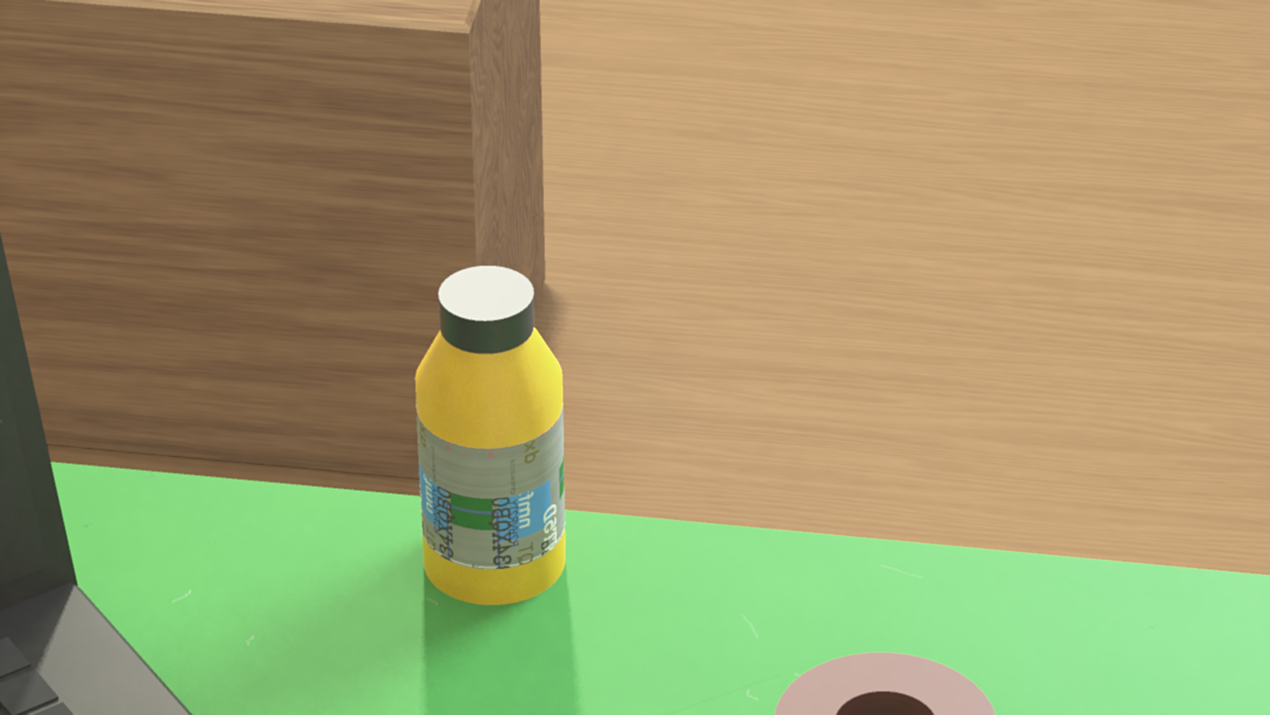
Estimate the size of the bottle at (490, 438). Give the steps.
Real size ≈ 11.5 cm
Endpoints: (485, 266), (495, 603)
Size in the image = sqrt((495 - 485)^2 + (603 - 266)^2) = 337 px
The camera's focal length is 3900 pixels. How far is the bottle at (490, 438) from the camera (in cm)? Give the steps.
Distance from the camera = focal length * real size / size in the image = 3900 * 11.5 / 337 = 133.1 cm
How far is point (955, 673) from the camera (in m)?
1.219
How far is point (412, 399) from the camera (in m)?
2.751
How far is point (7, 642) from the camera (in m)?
1.242
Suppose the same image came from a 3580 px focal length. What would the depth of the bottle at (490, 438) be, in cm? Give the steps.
Distance from the camera = focal length * real size / size in the image = 3580 * 11.5 / 337 = 122.2 cm
